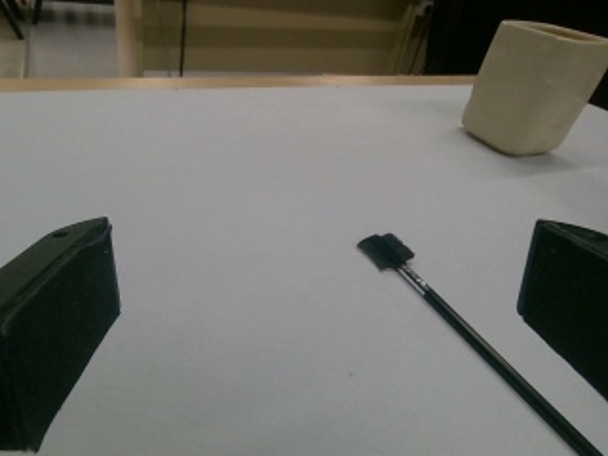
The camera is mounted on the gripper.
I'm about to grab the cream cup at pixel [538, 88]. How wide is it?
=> Approximately 9.8 cm.
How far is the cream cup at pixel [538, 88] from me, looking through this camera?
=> 35.6 cm from the camera.
